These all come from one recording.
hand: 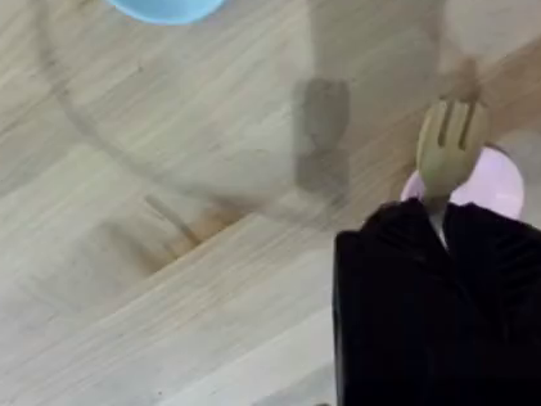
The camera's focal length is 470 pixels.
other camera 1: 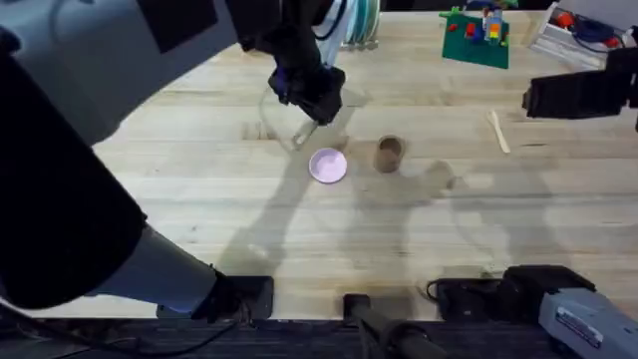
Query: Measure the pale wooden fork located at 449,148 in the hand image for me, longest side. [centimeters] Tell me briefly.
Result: Around 4 centimetres, longest side.
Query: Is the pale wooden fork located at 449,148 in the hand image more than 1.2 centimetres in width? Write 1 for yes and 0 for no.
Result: 1
